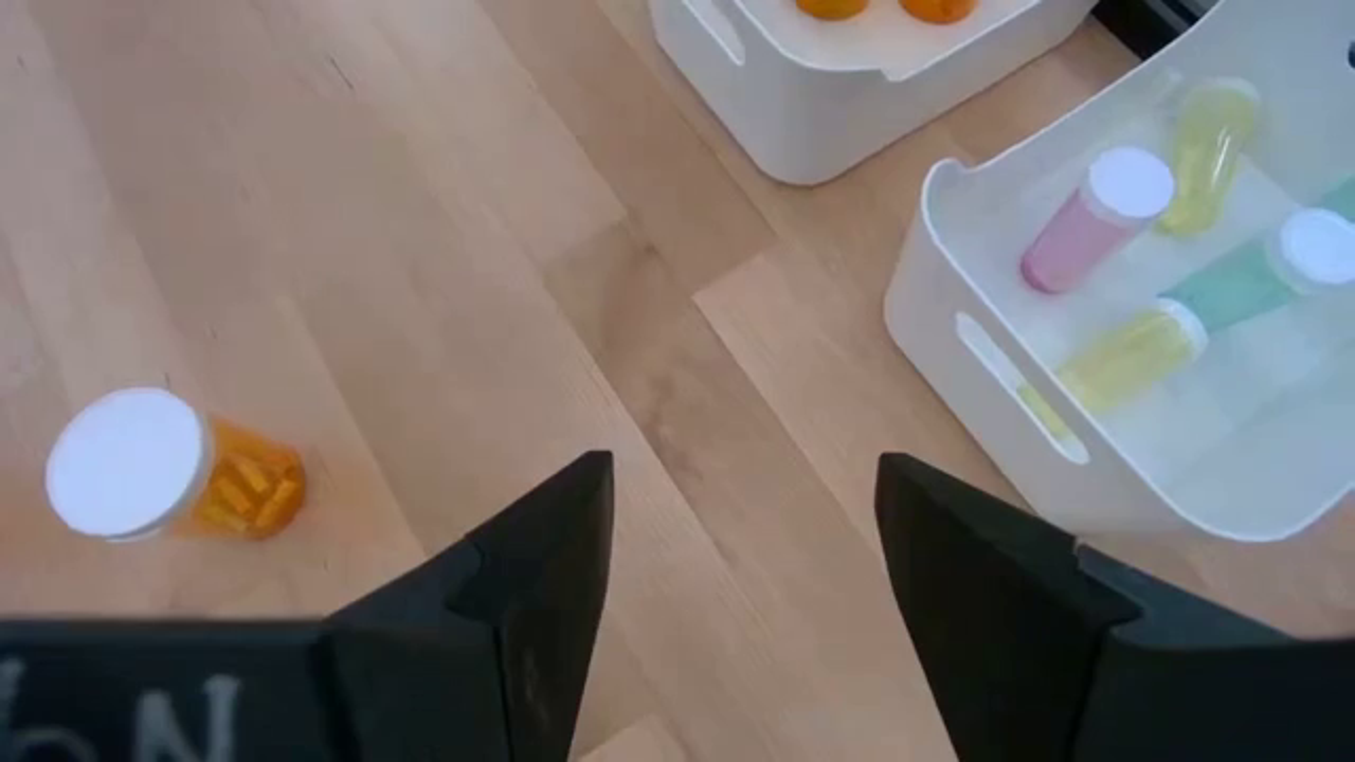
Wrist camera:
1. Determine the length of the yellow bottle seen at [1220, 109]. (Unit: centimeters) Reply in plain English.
Based on the photo, the length of the yellow bottle seen at [1220, 109] is estimated at 6.4 cm.
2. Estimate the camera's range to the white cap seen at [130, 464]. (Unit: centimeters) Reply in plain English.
In this image, the depth of the white cap seen at [130, 464] is roughly 20.3 cm.
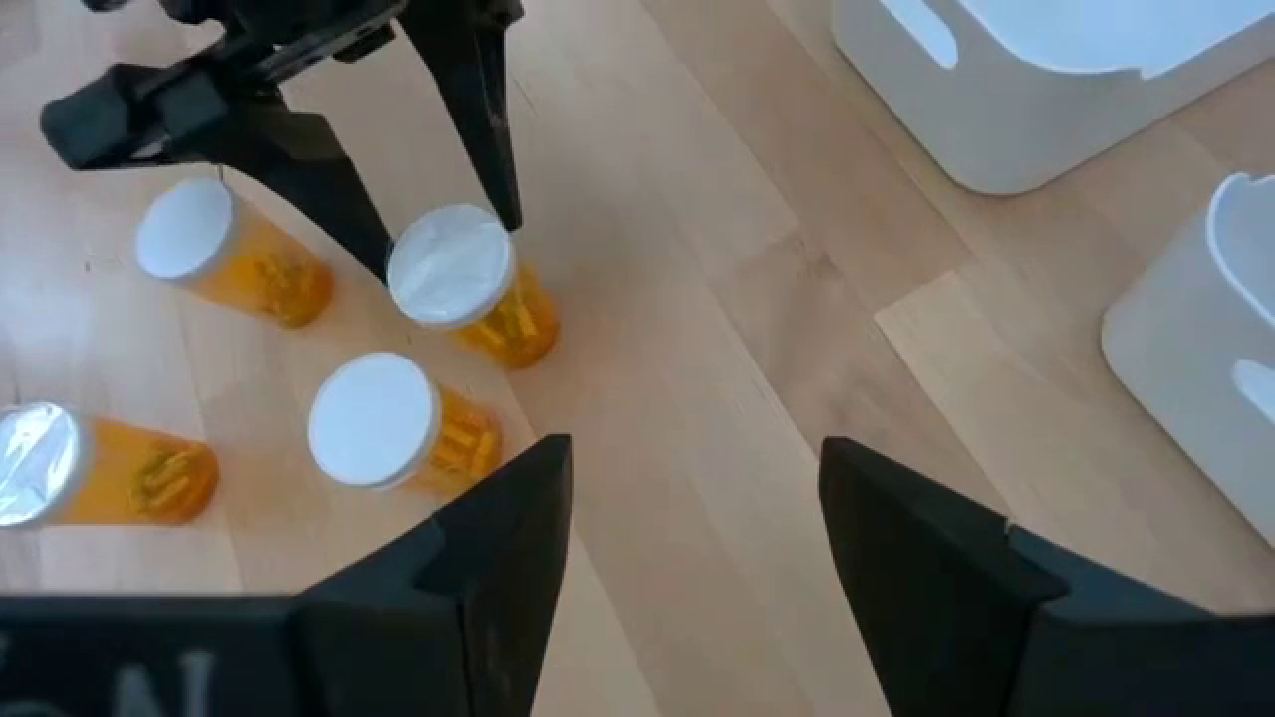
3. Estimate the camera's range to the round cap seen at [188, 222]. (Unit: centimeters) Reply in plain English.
In this image, the depth of the round cap seen at [188, 222] is roughly 26.4 cm.
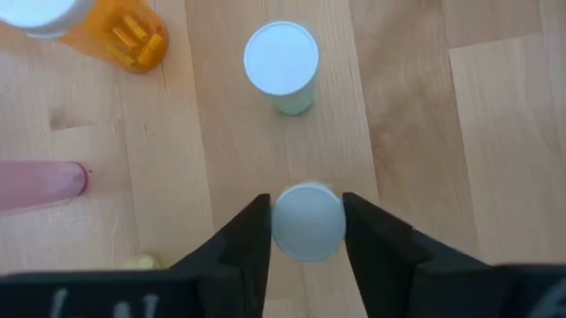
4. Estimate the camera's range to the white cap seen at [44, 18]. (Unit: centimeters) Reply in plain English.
In this image, the depth of the white cap seen at [44, 18] is roughly 10.7 cm.
